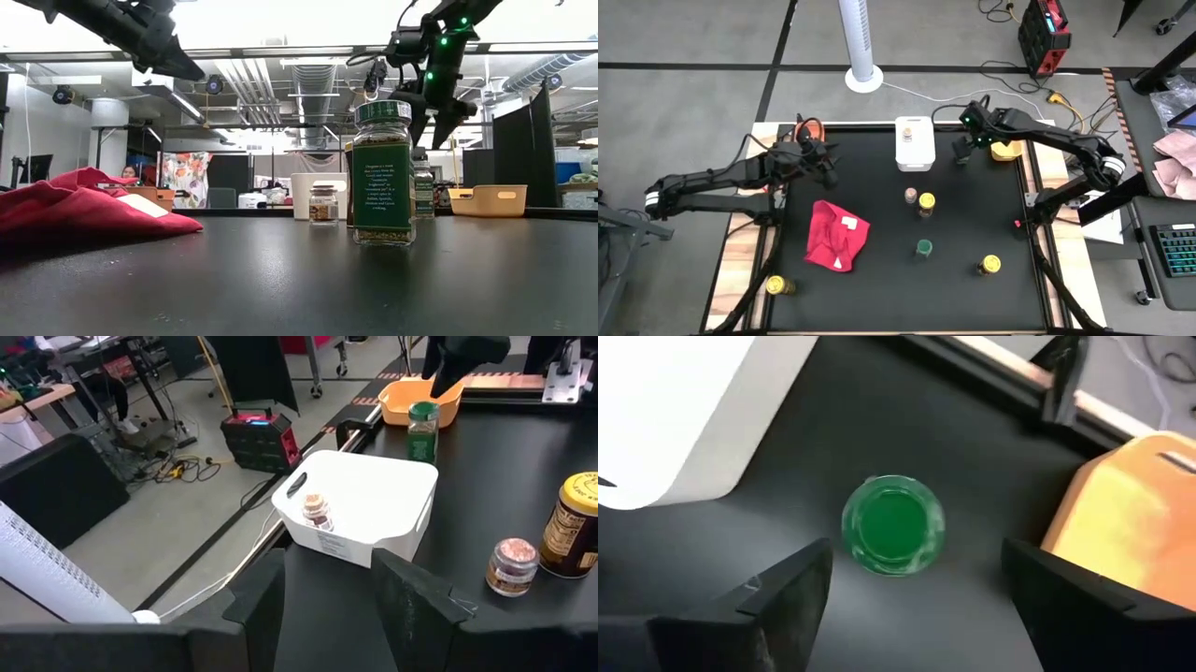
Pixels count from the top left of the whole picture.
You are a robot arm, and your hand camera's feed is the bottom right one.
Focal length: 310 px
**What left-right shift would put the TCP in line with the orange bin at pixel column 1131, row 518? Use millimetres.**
180 right

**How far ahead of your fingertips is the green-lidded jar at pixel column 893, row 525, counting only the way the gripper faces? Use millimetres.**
25

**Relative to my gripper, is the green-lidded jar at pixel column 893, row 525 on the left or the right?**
left

